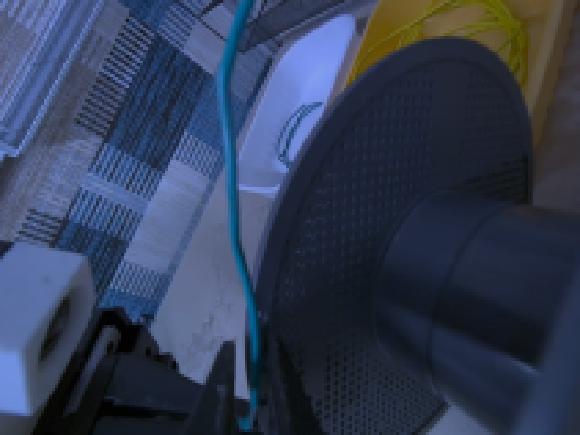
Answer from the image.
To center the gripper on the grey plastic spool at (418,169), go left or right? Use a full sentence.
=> With respect to the fingers, the grey plastic spool at (418,169) is located on the right.
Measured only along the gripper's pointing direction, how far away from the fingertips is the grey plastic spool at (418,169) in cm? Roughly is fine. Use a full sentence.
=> Looking down the gripper's axis, the fingertips are behind the grey plastic spool at (418,169) by 5 cm.
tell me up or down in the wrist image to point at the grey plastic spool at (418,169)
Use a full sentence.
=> In the wrist camera frame, the gripper points at the grey plastic spool at (418,169) by going up.
